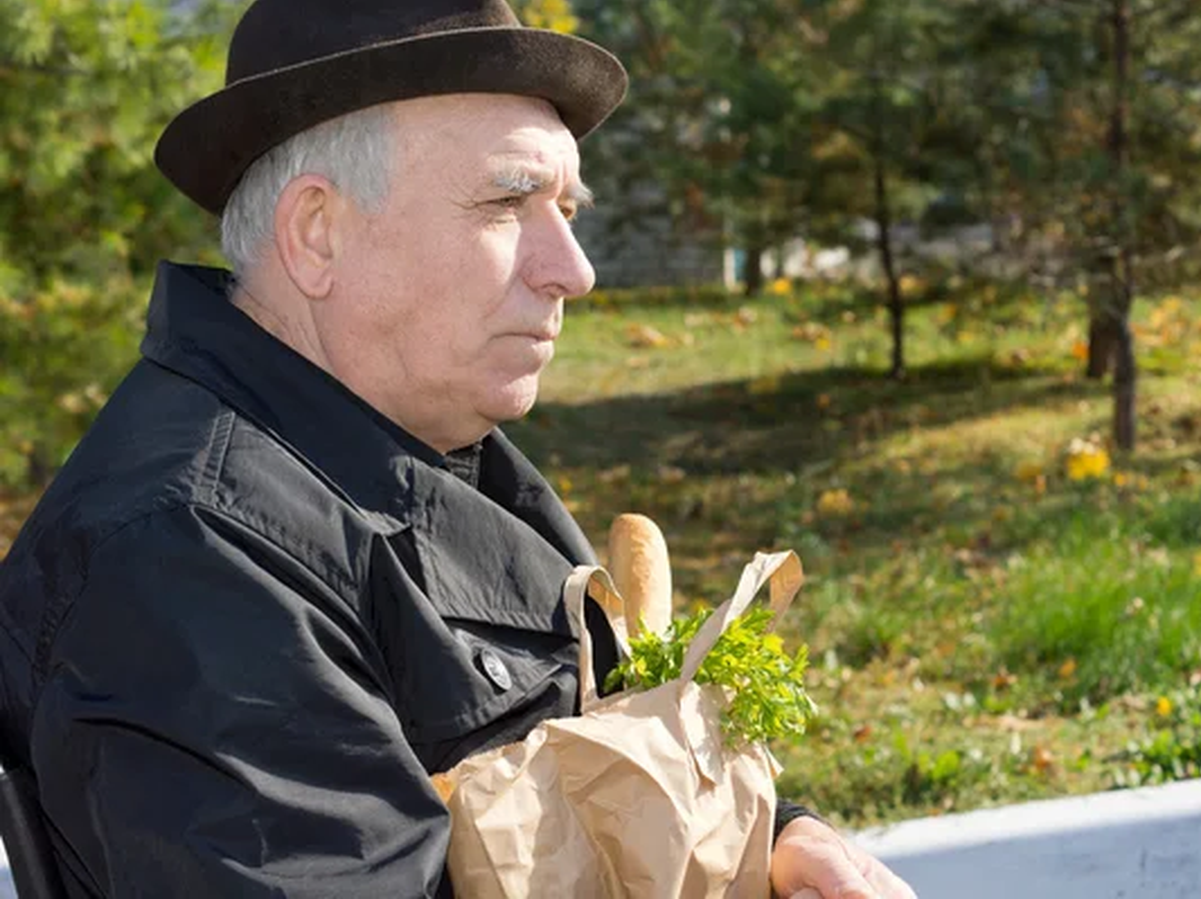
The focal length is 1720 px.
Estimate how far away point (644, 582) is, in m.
2.439
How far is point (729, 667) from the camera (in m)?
2.105
